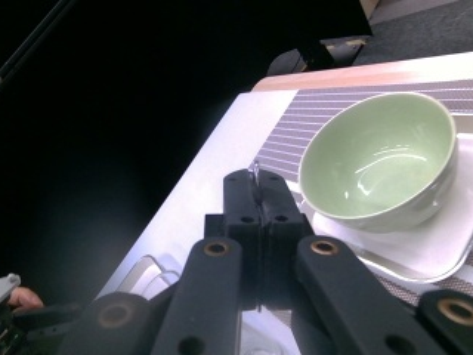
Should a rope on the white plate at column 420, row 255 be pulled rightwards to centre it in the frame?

no

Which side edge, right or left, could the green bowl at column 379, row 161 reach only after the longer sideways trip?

left

